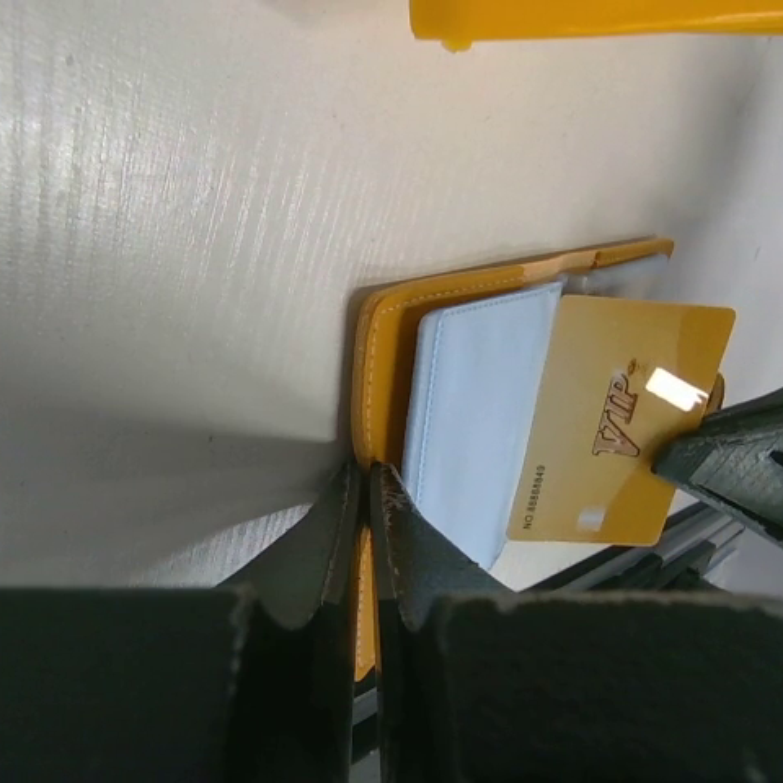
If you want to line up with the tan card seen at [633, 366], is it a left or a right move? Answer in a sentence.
Compared with the jaws, the tan card is off to the right.
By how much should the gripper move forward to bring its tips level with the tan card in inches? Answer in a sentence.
Measured along the approach axis, the fingertips are short of the tan card by 1.9 in.
